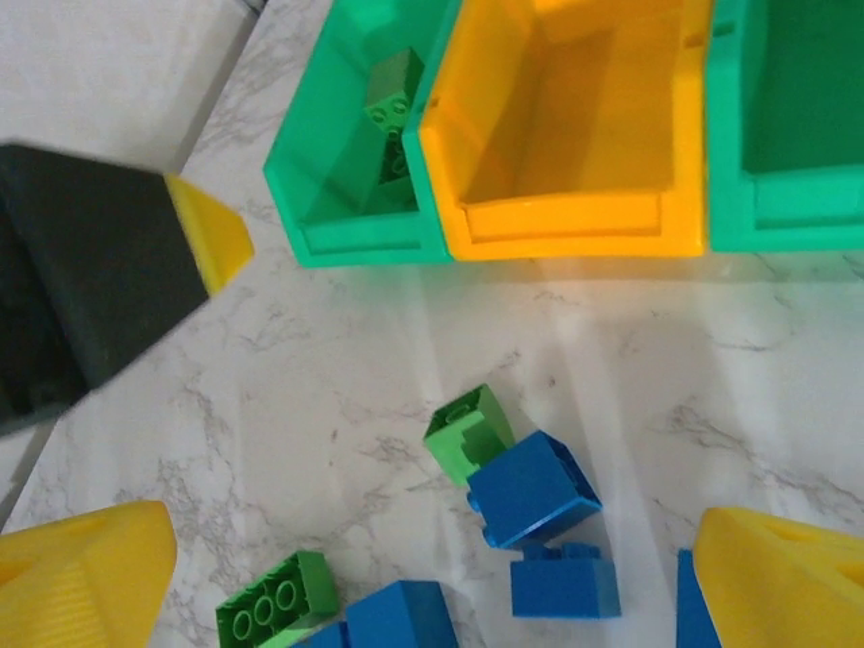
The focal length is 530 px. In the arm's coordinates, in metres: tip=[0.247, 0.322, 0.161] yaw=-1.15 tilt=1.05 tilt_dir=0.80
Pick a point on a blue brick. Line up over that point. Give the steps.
Blue brick: pixel (532, 493)
Where the gripper would land: (646, 579)
Error right in the image ≈ -0.030 m
Error up in the image ≈ 0.031 m
Image right, in the arm's axes = (cos(yaw), sin(yaw)) = (cos(-1.15), sin(-1.15)) = (0.408, -0.913)
Image up, in the arm's axes = (-sin(yaw), cos(yaw)) = (0.913, 0.408)
Move = error right × image right + error up × image up = -0.030 × (0.408, -0.913) + 0.031 × (0.913, 0.408) = (0.016, 0.040) m
Target = tip + move = (0.247, 0.322) + (0.016, 0.040) = (0.263, 0.362) m
Length of the move = √(0.016² + 0.040²) = 0.043 m
Lined up already (within 0.02 m)? 0.043 ≥ 0.02, so no
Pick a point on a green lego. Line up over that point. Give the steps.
Green lego: pixel (469, 431)
Where the gripper would land: (646, 579)
Error right in the image ≈ -0.058 m
Error up in the image ≈ 0.061 m
Image right, in the arm's axes = (cos(yaw), sin(yaw)) = (cos(-1.15), sin(-1.15)) = (0.408, -0.913)
Image up, in the arm's axes = (-sin(yaw), cos(yaw)) = (0.913, 0.408)
Move = error right × image right + error up × image up = -0.058 × (0.408, -0.913) + 0.061 × (0.913, 0.408) = (0.032, 0.078) m
Target = tip + move = (0.247, 0.322) + (0.032, 0.078) = (0.279, 0.400) m
Length of the move = √(0.032² + 0.078²) = 0.084 m
Lined up already (within 0.02 m)? 0.084 ≥ 0.02, so no
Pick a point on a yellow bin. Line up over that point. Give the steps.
Yellow bin: pixel (562, 138)
Where the gripper would land: (646, 579)
Error right in the image ≈ -0.002 m
Error up in the image ≈ 0.229 m
Image right, in the arm's axes = (cos(yaw), sin(yaw)) = (cos(-1.15), sin(-1.15)) = (0.408, -0.913)
Image up, in the arm's axes = (-sin(yaw), cos(yaw)) = (0.913, 0.408)
Move = error right × image right + error up × image up = -0.002 × (0.408, -0.913) + 0.229 × (0.913, 0.408) = (0.208, 0.095) m
Target = tip + move = (0.247, 0.322) + (0.208, 0.095) = (0.455, 0.417) m
Length of the move = √(0.208² + 0.095²) = 0.229 m
Lined up already (within 0.02 m)? 0.229 ≥ 0.02, so no
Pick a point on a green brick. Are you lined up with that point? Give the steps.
Green brick: pixel (394, 77)
Where the gripper would land: (646, 579)
Error right in the image ≈ -0.079 m
Error up in the image ≈ 0.274 m
Image right, in the arm's axes = (cos(yaw), sin(yaw)) = (cos(-1.15), sin(-1.15)) = (0.408, -0.913)
Image up, in the arm's axes = (-sin(yaw), cos(yaw)) = (0.913, 0.408)
Move = error right × image right + error up × image up = -0.079 × (0.408, -0.913) + 0.274 × (0.913, 0.408) = (0.218, 0.184) m
Target = tip + move = (0.247, 0.322) + (0.218, 0.184) = (0.465, 0.506) m
Length of the move = √(0.218² + 0.184²) = 0.285 m
Lined up (within 0.02 m)? 0.285 ≥ 0.02, so no
